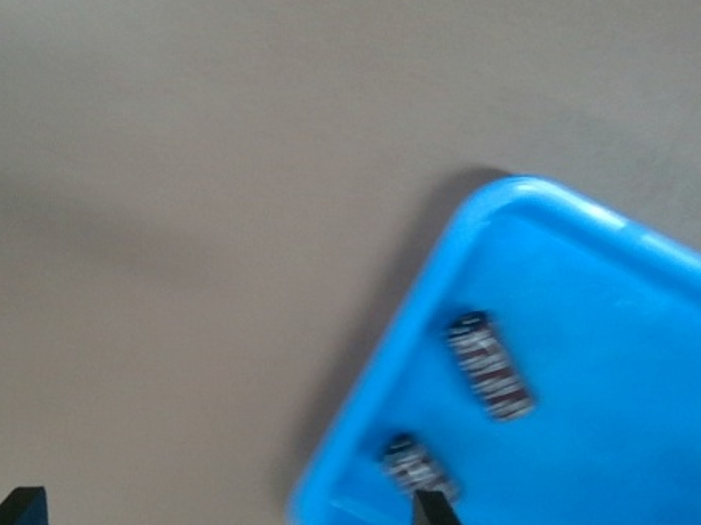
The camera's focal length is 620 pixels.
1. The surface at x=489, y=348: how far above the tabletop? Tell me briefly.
Its height is 2.7 centimeters.
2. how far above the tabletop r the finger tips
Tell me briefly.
I'd estimate 22.3 centimeters.
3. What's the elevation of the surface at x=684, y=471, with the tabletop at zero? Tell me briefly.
Its height is 0.0 centimeters.
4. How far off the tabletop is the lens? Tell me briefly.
It's 36.4 centimeters up.
